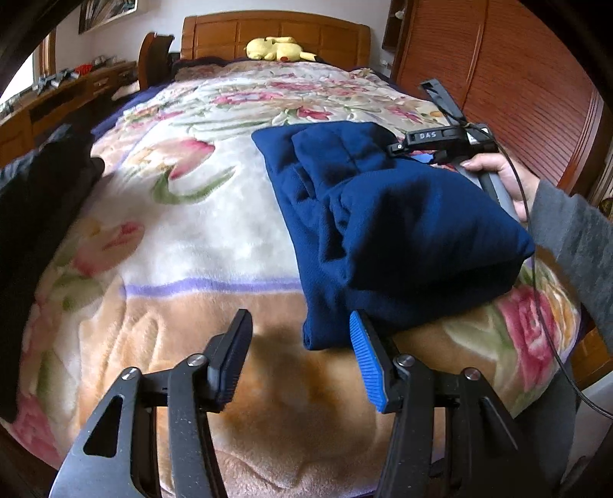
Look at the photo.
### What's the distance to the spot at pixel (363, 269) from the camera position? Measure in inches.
4.4 in.

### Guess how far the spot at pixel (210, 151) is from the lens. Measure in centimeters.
29.1 cm.

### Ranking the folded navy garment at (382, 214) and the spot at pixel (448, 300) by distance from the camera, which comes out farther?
The spot at pixel (448, 300).

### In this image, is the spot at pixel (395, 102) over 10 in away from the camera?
Yes.

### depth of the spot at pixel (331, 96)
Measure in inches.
25.6 in.

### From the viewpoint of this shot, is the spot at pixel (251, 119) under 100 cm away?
Yes.

